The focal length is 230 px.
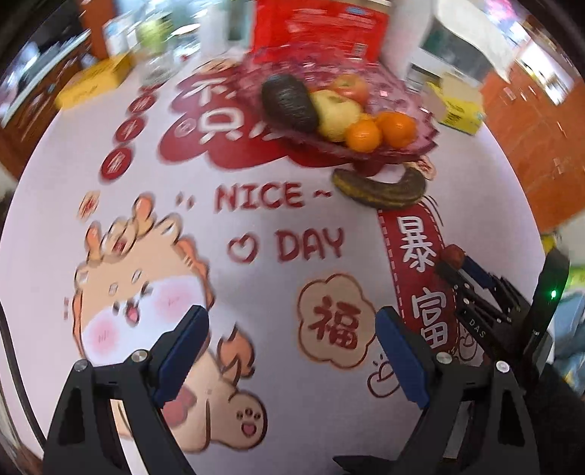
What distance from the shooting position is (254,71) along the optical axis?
25.4 centimetres

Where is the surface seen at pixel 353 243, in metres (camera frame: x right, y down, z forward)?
(0.063, 0.006, 0.234)

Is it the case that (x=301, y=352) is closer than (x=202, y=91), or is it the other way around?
(x=301, y=352)

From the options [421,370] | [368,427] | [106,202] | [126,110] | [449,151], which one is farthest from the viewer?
[449,151]

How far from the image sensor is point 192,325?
91mm

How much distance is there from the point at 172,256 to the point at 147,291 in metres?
0.043

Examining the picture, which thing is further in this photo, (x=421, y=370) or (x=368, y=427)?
(x=368, y=427)

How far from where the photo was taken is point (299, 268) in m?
0.216

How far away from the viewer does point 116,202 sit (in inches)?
8.35

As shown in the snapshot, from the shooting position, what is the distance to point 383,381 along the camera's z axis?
184 mm

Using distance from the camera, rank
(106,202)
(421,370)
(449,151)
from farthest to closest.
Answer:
(449,151), (106,202), (421,370)

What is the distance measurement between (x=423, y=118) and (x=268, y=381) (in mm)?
364

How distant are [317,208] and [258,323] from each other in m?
0.131

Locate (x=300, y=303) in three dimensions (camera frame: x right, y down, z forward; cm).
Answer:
(0.7, 6.0, 20.4)

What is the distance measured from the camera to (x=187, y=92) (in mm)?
297

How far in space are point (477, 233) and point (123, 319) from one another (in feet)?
1.545

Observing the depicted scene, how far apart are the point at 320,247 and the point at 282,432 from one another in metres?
0.185

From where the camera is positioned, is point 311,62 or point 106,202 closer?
point 106,202

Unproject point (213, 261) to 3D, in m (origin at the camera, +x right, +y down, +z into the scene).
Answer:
(-0.073, 0.022, 0.207)

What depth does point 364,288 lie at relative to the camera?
218 millimetres

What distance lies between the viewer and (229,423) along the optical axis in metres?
0.152

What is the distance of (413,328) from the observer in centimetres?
20.9

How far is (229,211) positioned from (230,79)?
0.868ft
